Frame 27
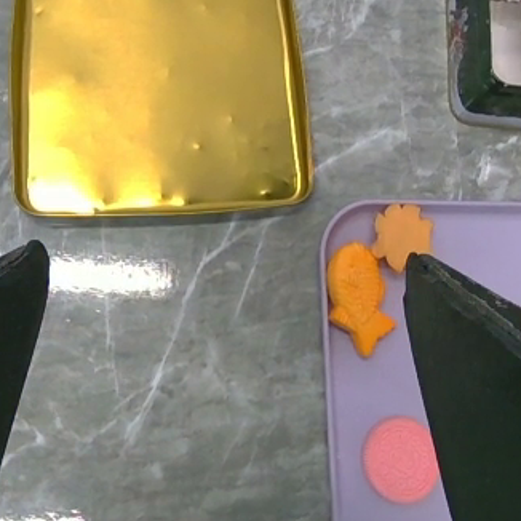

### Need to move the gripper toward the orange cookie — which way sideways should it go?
right

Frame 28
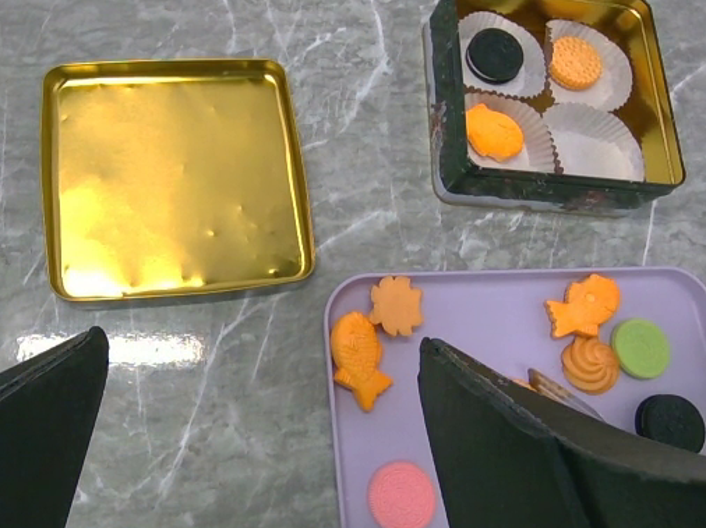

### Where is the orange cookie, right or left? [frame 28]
right

